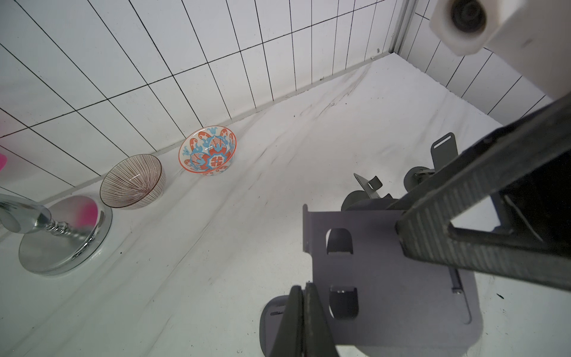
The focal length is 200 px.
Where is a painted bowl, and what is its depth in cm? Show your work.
Position in the image: (207, 150)
Endpoints: (182, 143), (233, 156)
Span in the image = √((233 - 182)² + (156 - 143)²) = 53 px
Real span ≈ 11.3 cm
Depth = focal length × real span / span in the image = 200 × 11.3 / 53 = 42.6 cm
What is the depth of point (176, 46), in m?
0.403
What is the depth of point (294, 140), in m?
0.485
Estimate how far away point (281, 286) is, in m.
0.332
